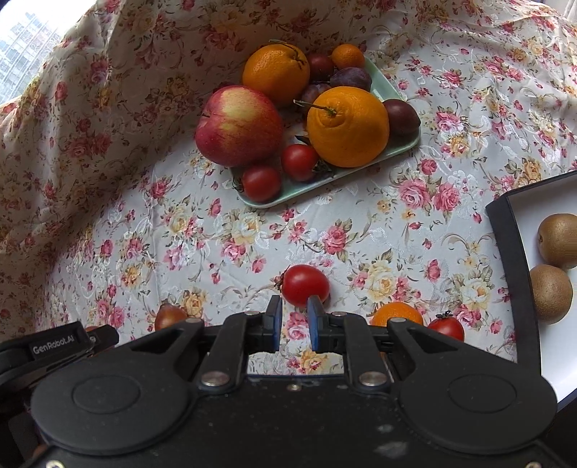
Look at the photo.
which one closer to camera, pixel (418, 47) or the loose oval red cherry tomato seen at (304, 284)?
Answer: the loose oval red cherry tomato seen at (304, 284)
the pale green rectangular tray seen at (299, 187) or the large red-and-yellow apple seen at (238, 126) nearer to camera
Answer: the large red-and-yellow apple
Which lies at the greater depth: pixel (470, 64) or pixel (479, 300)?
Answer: pixel (470, 64)
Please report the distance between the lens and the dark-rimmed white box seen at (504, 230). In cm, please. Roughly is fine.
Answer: 17 cm
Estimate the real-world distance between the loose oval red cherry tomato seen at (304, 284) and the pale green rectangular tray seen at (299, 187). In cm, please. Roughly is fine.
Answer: 9 cm
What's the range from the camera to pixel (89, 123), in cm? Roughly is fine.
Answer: 21 cm
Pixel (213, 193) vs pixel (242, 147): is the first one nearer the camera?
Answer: nope
